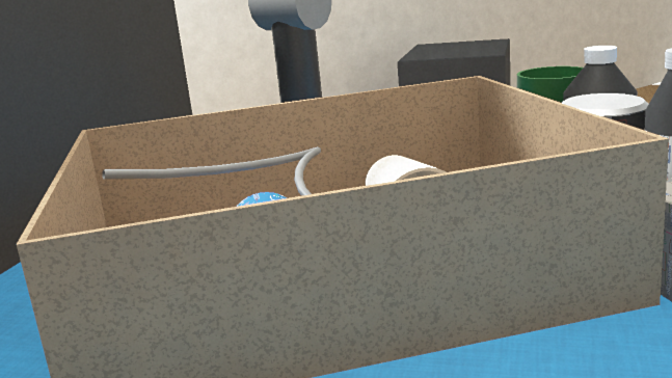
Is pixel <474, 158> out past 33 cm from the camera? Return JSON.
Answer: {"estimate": true}
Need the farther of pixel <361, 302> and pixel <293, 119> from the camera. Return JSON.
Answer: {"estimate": "pixel <293, 119>"}
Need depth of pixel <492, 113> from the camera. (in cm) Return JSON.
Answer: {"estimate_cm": 70.6}
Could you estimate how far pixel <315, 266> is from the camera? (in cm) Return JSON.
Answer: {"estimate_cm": 42.5}
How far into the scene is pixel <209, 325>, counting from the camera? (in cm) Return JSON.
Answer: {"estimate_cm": 42.1}
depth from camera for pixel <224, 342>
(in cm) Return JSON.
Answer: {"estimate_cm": 42.7}
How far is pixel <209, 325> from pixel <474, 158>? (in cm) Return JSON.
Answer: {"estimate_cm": 41.8}
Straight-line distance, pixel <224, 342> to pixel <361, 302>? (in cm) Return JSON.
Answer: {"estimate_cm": 8.7}
